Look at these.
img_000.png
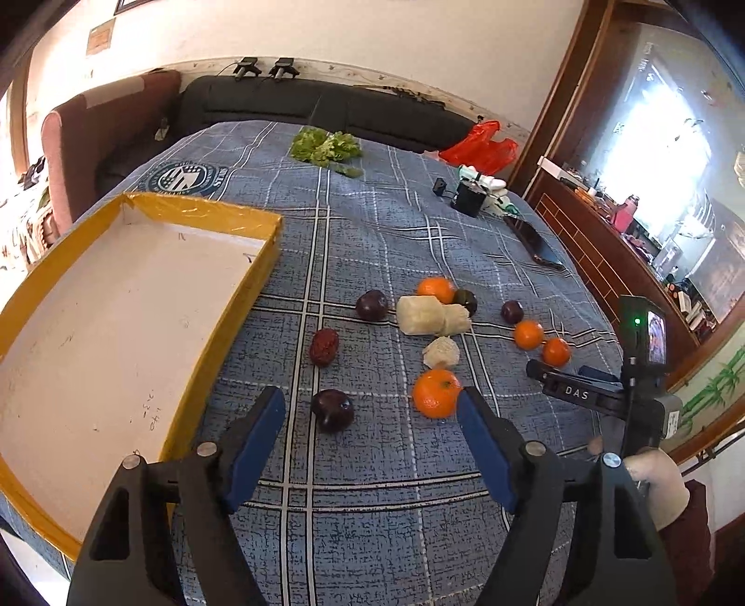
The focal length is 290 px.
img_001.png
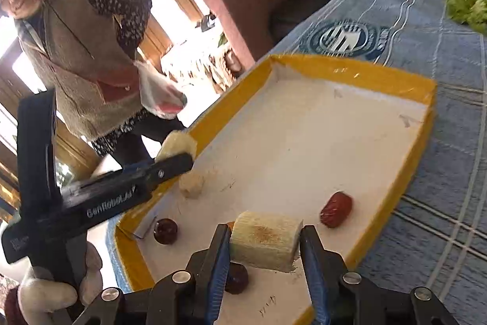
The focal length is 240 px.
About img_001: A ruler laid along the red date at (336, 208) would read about 0.030 m.
